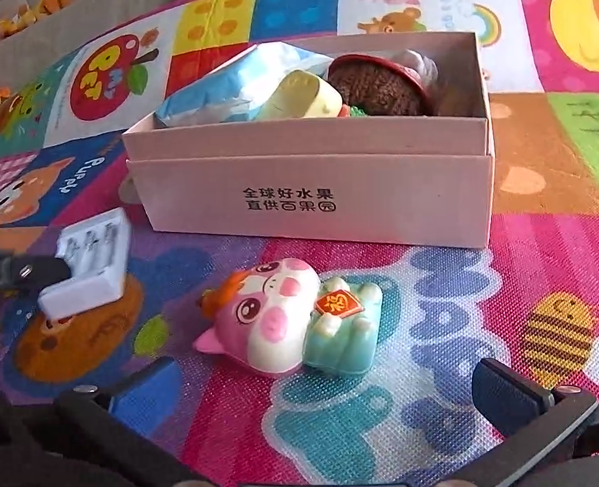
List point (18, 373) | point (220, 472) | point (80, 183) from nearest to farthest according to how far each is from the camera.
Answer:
point (220, 472) < point (18, 373) < point (80, 183)

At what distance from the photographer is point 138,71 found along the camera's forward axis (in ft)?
1.598

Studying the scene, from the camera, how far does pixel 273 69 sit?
24.6 centimetres

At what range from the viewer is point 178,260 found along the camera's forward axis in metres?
0.242

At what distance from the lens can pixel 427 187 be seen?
7.54 inches

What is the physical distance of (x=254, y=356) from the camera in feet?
0.480

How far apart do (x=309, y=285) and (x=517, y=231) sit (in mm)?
121

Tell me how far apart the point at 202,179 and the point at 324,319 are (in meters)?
0.117

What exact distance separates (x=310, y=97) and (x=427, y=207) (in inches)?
3.02

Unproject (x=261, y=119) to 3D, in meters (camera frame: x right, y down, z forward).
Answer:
(-0.018, -0.058, 0.202)

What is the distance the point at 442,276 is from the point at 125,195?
24.5 centimetres

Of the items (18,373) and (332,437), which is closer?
(332,437)

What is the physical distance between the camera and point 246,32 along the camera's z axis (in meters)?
0.453

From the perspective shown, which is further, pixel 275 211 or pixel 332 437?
pixel 275 211

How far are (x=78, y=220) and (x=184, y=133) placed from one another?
14.8cm

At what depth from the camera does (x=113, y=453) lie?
6.4 cm

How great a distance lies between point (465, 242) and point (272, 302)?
105mm

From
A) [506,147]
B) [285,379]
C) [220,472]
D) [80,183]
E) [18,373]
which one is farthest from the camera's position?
[80,183]

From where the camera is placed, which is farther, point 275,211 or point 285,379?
point 275,211

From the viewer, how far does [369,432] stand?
5.54 inches

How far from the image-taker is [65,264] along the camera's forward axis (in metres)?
0.212

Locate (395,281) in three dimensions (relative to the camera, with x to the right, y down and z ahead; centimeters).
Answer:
(4.3, 1.7, 19.8)

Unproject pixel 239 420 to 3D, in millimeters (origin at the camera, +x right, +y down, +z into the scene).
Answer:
(-23, 65, 155)
